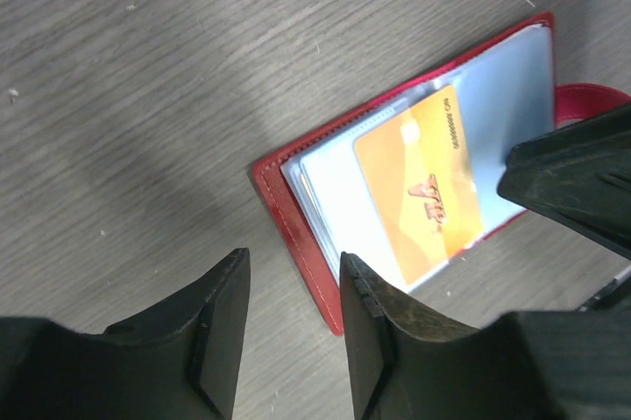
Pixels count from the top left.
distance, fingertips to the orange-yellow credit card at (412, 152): 7.0 centimetres
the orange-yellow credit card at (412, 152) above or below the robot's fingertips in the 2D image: above
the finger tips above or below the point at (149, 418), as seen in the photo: above
